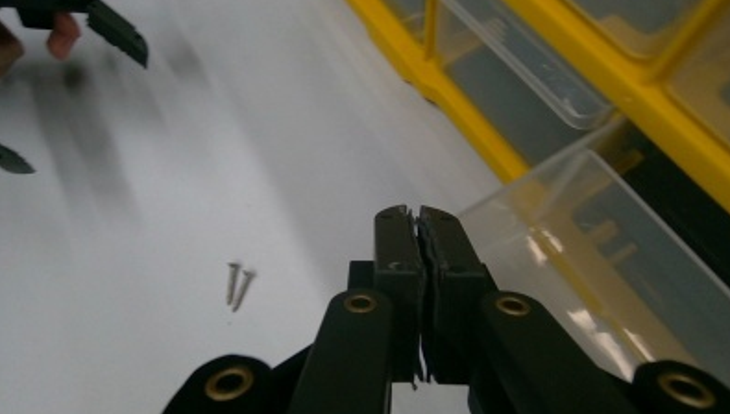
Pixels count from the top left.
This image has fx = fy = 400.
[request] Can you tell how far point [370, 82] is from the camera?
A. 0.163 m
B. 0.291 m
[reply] B
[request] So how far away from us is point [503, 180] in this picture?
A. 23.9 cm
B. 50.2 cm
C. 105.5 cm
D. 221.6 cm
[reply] A
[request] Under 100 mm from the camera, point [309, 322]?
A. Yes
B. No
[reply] B
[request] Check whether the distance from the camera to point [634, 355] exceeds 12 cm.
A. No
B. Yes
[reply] B
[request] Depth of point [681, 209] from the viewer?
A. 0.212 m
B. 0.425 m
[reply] A
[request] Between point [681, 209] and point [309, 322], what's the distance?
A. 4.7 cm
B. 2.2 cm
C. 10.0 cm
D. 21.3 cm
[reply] D
